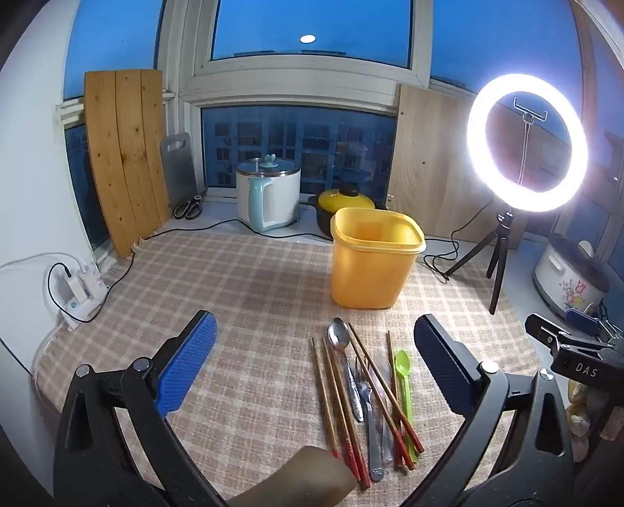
Suppose the photo fades out column by column, beginning on the right. Is the tripod at pixel <503, 249> gone before the middle of the picture? Answer: Yes
Counting the tripod at pixel <503, 249> and the green plastic spoon at pixel <402, 374>, how many lie further right in the image than the green plastic spoon at pixel <402, 374>: none or one? Answer: One
